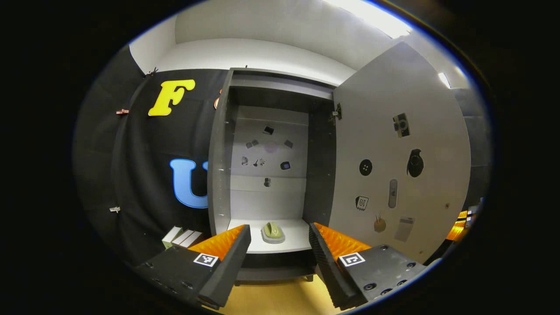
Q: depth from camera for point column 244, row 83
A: approx. 36.5 centimeters
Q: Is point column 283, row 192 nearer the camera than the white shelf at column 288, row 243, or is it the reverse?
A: the white shelf at column 288, row 243
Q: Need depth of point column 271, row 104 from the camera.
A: approx. 59.6 centimeters
